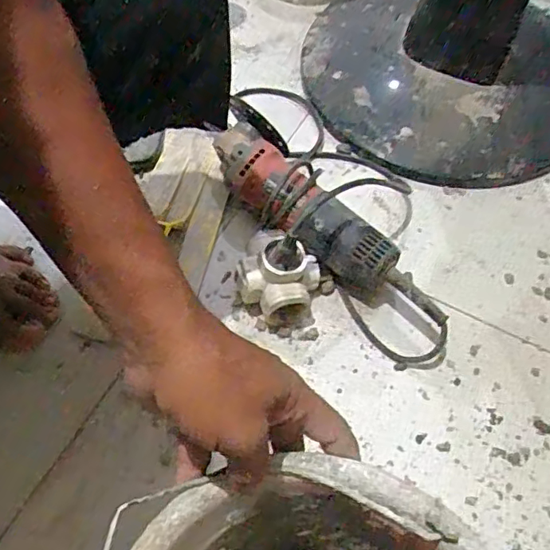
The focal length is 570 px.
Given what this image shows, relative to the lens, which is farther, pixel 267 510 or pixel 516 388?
pixel 516 388

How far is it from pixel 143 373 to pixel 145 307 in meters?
0.041

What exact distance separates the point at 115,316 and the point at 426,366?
354 mm

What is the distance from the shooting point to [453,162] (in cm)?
66.8

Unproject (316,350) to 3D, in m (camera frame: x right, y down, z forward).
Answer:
(0.042, 0.075, 0.573)

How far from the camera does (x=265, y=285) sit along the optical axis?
1.824ft

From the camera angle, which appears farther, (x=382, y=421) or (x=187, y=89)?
(x=382, y=421)

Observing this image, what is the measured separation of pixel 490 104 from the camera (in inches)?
27.07

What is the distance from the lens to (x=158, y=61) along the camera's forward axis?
438 mm

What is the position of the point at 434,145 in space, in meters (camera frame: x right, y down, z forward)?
(0.185, -0.151, 0.669)

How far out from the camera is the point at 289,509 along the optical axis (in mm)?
394

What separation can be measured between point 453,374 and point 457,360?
1.5 centimetres

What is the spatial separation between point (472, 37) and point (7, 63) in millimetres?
641

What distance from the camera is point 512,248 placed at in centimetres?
63.3

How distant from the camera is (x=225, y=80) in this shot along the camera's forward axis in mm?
442

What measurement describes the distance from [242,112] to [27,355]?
1.106ft

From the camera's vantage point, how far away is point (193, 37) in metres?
0.412

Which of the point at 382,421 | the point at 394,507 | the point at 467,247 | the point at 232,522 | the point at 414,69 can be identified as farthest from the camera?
the point at 414,69

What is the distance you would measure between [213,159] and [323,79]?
187mm

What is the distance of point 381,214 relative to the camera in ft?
2.154

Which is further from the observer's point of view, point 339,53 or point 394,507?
point 339,53

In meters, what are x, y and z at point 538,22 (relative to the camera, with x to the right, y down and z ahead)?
(0.324, -0.311, 0.708)

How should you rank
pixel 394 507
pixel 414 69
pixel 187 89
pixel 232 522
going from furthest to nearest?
1. pixel 414 69
2. pixel 187 89
3. pixel 232 522
4. pixel 394 507
